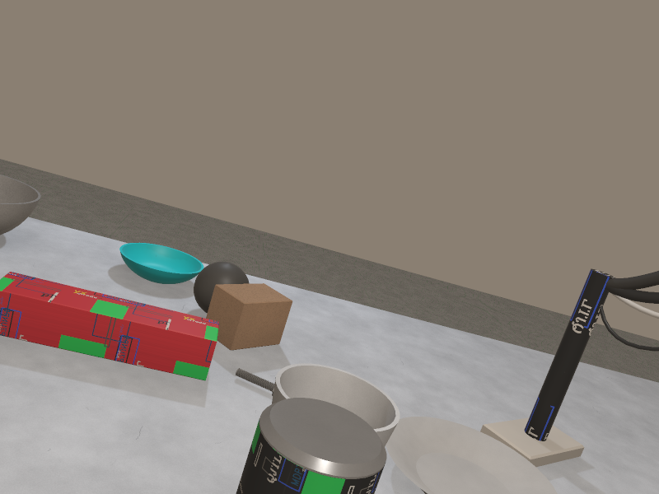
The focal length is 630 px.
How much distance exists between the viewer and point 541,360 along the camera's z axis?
3.218ft

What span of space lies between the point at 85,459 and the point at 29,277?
224 millimetres

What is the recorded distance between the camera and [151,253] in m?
0.846

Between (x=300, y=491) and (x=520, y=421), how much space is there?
457 mm

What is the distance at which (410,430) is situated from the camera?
580mm

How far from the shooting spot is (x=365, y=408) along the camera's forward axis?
1.497ft

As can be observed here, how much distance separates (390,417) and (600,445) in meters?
0.413

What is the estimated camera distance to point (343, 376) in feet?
1.522

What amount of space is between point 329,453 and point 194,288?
1.522ft

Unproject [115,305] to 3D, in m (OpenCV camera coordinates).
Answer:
(-0.198, 0.054, 0.583)

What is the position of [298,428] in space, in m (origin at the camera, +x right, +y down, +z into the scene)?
(-0.015, 0.088, 0.305)

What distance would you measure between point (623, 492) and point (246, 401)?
38.5 centimetres

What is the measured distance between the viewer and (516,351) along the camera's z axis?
98.2 centimetres

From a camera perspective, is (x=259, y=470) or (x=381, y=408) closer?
(x=259, y=470)

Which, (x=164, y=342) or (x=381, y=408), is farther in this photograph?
(x=164, y=342)

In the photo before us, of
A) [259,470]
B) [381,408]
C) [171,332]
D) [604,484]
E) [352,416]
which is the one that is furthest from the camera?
[604,484]

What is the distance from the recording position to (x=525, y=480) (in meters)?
0.560

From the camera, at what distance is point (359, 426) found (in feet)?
1.071

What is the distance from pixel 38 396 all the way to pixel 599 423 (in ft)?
2.131

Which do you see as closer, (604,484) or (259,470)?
(259,470)

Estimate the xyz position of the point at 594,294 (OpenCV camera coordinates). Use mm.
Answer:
(258, 46, 614)

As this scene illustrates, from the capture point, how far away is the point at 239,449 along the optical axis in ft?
1.622

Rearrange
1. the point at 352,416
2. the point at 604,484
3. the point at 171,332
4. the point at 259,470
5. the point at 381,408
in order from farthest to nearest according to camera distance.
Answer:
the point at 604,484
the point at 171,332
the point at 381,408
the point at 352,416
the point at 259,470
